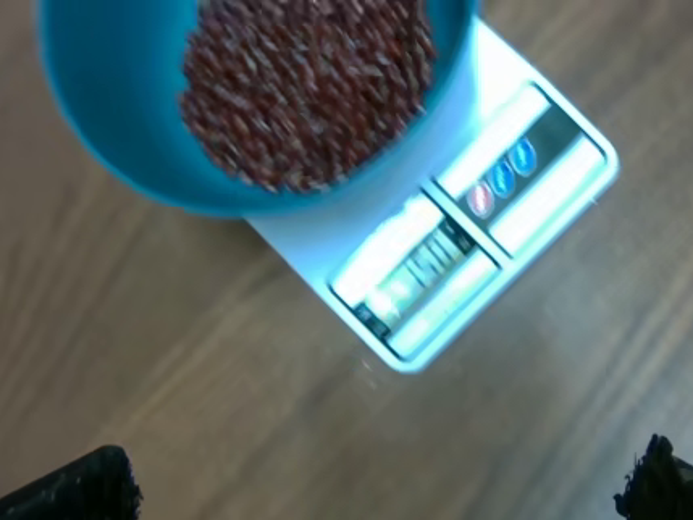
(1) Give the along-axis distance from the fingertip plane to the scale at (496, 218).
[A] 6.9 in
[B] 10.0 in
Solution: A
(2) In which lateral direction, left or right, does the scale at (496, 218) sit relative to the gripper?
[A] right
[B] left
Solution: A
